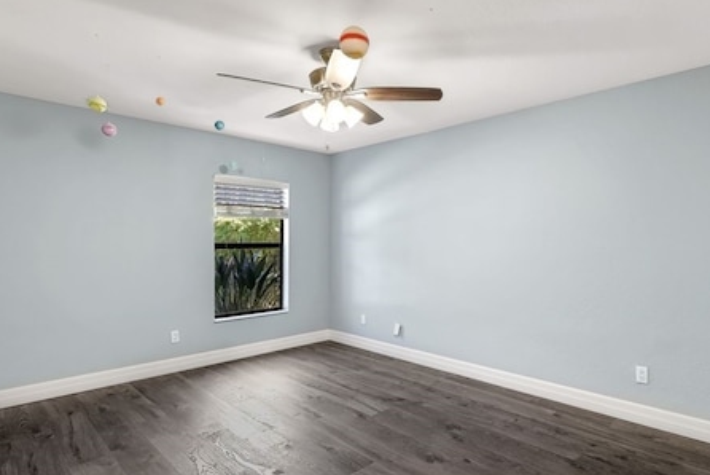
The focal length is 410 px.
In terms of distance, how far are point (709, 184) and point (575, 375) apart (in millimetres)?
1705

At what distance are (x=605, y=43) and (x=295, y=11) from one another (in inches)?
71.8

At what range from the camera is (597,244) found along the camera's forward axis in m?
3.11

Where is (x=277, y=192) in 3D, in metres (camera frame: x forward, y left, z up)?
(5.25, 0.93, 0.55)

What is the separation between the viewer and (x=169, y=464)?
8.24ft

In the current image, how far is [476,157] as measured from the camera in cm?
396

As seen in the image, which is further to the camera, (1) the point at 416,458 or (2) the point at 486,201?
(2) the point at 486,201

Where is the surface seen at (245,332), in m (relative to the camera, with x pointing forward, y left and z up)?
(4.87, 1.24, -1.11)

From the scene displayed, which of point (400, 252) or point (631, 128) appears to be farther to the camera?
point (400, 252)

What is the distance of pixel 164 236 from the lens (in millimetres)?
4360

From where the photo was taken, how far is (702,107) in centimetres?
263

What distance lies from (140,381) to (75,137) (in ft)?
7.50

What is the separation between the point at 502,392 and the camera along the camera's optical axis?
11.6 ft

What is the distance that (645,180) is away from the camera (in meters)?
2.88

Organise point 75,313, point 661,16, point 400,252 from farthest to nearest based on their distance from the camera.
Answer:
point 400,252
point 75,313
point 661,16

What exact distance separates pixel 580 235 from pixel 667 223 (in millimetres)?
605

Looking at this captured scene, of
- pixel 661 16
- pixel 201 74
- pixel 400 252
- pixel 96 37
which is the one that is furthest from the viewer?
pixel 400 252

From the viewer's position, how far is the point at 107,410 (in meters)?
3.37

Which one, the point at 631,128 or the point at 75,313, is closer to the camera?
the point at 631,128

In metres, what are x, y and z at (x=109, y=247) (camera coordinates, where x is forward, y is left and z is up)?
(4.04, 2.25, -0.11)

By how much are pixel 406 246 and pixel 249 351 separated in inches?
86.3

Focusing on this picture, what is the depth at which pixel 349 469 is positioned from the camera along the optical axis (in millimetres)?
2378

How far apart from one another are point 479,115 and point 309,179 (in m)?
2.44
